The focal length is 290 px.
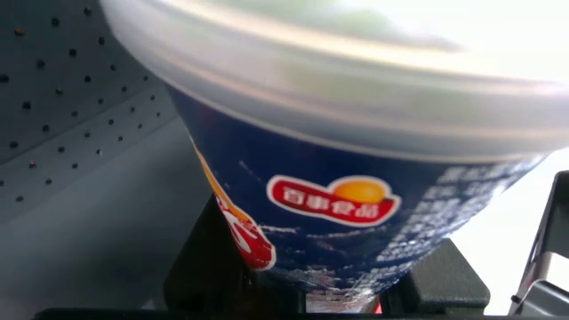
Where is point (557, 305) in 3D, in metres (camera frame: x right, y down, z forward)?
(0.354, 0.178, 0.371)

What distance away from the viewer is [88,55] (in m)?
0.245

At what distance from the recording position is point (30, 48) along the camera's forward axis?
0.695 feet

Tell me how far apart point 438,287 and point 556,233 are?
0.527 meters

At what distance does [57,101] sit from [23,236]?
0.110m

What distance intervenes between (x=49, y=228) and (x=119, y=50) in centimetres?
16.5

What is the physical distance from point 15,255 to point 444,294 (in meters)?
0.282

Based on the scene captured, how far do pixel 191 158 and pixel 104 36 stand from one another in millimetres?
132

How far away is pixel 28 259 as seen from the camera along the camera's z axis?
0.704ft

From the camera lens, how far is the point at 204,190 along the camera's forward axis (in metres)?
0.281

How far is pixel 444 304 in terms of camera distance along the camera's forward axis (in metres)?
0.062

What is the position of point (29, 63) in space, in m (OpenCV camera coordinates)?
(-0.190, -0.078, 0.215)

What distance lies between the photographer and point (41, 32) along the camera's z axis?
0.697 ft

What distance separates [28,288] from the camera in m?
0.204

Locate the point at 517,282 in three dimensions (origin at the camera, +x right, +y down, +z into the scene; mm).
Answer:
(342, 168, 417)

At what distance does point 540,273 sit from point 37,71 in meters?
0.602

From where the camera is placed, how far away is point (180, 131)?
322 mm

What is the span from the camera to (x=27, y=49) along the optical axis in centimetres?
21.1
